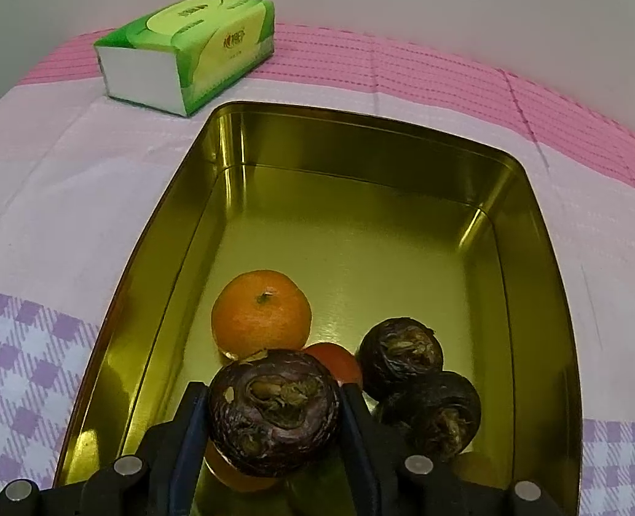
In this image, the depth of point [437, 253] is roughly 20.6 centimeters.
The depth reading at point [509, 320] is 18.5 centimeters.
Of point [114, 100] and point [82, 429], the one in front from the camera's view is point [82, 429].
